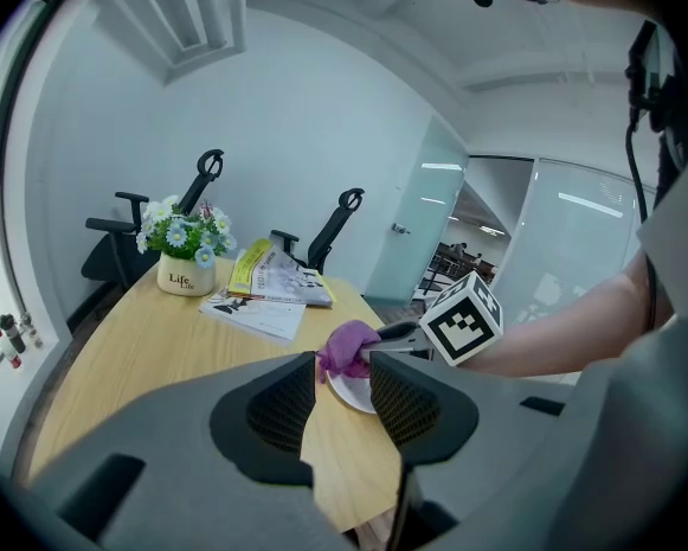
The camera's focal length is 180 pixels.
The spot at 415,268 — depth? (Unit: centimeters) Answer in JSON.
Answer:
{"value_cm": 230.0}
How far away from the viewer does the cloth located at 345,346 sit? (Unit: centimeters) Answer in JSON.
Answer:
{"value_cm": 25.3}
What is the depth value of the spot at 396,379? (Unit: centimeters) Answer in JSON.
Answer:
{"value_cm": 8.4}
